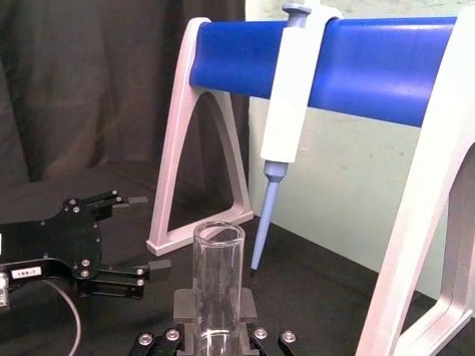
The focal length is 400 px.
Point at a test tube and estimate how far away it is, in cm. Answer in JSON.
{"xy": [217, 245], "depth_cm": 13.6}
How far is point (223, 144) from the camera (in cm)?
53.5
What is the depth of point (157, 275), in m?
0.320
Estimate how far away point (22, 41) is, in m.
0.660
